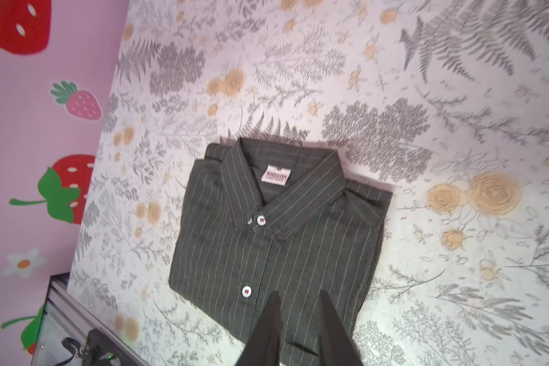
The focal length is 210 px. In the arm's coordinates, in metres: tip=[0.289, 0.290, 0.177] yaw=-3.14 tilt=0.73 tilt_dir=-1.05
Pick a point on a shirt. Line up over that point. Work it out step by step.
Shirt: pixel (292, 239)
Spot straight below the gripper: (349, 255)
Gap right in the picture ≈ -0.066 m
Gap up in the picture ≈ 0.013 m
Picture right, in the arm's axes = (cos(yaw), sin(yaw)) = (cos(-3.14), sin(-3.14)) = (-1.000, -0.002)
Picture up, in the arm's axes = (-sin(yaw), cos(yaw)) = (0.002, -1.000)
Move = gap right × picture right + gap up × picture up = -0.066 × (-1.000, -0.002) + 0.013 × (0.002, -1.000) = (0.066, -0.013) m
Goal = tip + move = (0.289, 0.290) + (0.066, -0.013) = (0.355, 0.277) m
Length of the move = √(0.066² + (-0.013)²) = 0.067 m
Lined up to begin with (within 0.02 m)? 0.067 ≥ 0.02, so no
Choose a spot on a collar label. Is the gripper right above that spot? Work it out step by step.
Collar label: pixel (275, 176)
Spot straight below the gripper: (349, 255)
Gap right in the picture ≈ -0.089 m
Gap up in the picture ≈ 0.085 m
Picture right, in the arm's axes = (cos(yaw), sin(yaw)) = (cos(-3.14), sin(-3.14)) = (-1.000, -0.002)
Picture up, in the arm's axes = (-sin(yaw), cos(yaw)) = (0.002, -1.000)
Move = gap right × picture right + gap up × picture up = -0.089 × (-1.000, -0.002) + 0.085 × (0.002, -1.000) = (0.089, -0.085) m
Goal = tip + move = (0.289, 0.290) + (0.089, -0.085) = (0.378, 0.205) m
Length of the move = √(0.089² + (-0.085)²) = 0.123 m
Lined up (within 0.02 m)? 0.123 ≥ 0.02, so no
